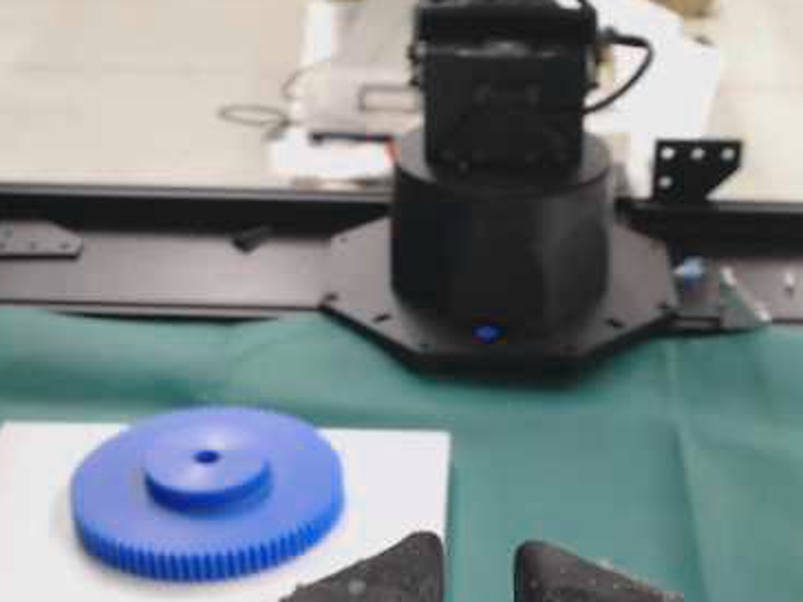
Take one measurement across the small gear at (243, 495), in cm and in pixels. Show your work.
True size ≈ 13.3 cm
Opposite edges: (71, 495), (343, 495)
Apparent size = 343 - 71 = 272 px
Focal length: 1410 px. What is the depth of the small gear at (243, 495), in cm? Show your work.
Depth = focal length × true size / apparent size = 1410 × 13.3 / 272 = 68.9 cm
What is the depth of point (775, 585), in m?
0.67
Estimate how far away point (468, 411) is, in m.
0.81
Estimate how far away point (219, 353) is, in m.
0.85
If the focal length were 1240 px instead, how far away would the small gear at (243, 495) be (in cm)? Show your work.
Depth = focal length × true size / apparent size = 1240 × 13.3 / 272 = 60.6 cm
